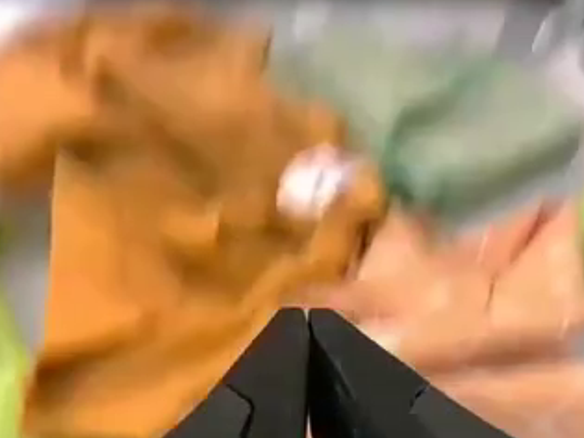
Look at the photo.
- please estimate depth for pixel (577, 264)
- 0.300 m
- Is pixel (566, 199) in front of pixel (230, 297), as seen from the camera? Return a boolean.
- false
- Depth estimate for pixel (247, 173), please.
- 0.370 m
- How far into the scene is pixel (505, 201), counting from the camera?
- 0.428 m
